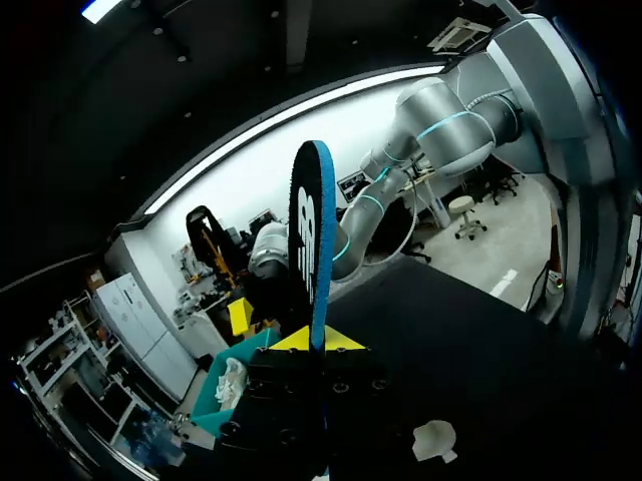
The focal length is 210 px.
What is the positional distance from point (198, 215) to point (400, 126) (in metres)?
2.387

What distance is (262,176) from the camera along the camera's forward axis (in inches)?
118.58

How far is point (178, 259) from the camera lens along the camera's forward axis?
120.45 inches

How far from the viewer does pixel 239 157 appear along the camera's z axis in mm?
2944

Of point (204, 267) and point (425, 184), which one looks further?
point (204, 267)

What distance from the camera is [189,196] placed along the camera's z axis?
2.951 m

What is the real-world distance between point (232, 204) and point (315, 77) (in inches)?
94.30

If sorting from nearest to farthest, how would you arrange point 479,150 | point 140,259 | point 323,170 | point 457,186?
1. point 323,170
2. point 479,150
3. point 140,259
4. point 457,186

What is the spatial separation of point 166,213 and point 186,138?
1.348 m

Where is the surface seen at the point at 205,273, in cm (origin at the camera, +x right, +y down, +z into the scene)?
(-186.7, 44.6, 309.4)

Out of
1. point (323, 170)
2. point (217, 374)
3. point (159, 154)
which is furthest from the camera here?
point (159, 154)

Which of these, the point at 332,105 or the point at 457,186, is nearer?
the point at 332,105

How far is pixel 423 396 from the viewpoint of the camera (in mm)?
331

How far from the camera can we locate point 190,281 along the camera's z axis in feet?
10.119

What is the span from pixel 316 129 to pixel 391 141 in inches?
118.23

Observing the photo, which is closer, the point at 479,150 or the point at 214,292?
the point at 479,150

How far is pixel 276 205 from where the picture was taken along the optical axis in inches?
121.45

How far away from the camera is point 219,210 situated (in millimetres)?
3018

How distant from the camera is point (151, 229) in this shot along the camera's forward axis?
295.8cm

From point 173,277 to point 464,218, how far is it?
455.3 cm

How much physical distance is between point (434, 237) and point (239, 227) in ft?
9.330

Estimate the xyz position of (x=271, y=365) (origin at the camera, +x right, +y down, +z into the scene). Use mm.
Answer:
(-19, 47, 73)

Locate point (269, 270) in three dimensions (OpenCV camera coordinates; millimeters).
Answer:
(-81, 39, 337)
